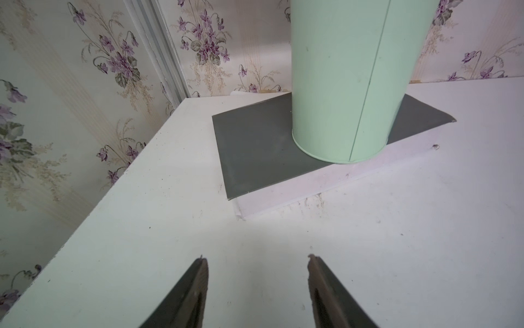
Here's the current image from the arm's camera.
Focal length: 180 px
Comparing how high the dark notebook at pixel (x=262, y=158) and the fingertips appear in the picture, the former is higher.
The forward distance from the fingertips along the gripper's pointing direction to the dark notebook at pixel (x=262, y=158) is 0.127 m.
